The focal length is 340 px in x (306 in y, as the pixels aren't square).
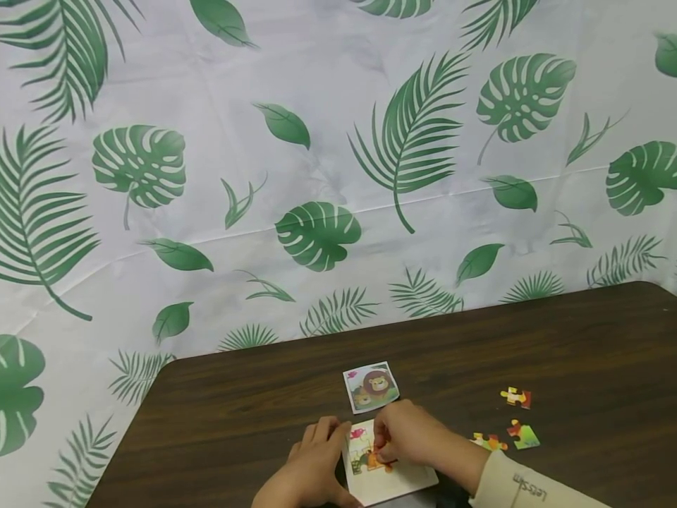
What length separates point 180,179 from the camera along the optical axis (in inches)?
21.35

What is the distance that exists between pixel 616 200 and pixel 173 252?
0.81 meters

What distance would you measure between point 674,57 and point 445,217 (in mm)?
429

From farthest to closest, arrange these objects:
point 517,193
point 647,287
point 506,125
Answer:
point 647,287, point 517,193, point 506,125

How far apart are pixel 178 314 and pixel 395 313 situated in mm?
415

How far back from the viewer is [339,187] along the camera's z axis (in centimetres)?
56.5

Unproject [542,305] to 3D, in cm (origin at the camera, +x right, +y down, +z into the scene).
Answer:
(41.9, 11.8, 66.2)

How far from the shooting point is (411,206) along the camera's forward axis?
587 mm

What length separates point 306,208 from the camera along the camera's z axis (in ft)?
1.90

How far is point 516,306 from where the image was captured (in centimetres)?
67.7

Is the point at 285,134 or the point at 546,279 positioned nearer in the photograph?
the point at 285,134

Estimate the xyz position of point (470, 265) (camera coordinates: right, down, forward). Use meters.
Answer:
(0.259, 0.025, 0.641)

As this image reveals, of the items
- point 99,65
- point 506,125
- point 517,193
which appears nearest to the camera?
point 99,65

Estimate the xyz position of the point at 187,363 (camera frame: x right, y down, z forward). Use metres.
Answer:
(-0.299, 0.241, 0.692)

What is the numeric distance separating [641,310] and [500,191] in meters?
0.37

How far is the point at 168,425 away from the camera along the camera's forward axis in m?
0.55

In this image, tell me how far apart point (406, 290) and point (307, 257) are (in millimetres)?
208

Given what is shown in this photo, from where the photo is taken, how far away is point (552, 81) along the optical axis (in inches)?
19.53

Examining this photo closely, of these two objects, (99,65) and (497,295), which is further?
(497,295)

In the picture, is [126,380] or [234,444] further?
[126,380]

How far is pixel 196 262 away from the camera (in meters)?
0.62

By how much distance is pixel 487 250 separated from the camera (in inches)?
24.54

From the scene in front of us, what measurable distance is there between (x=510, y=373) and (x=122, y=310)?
2.148ft
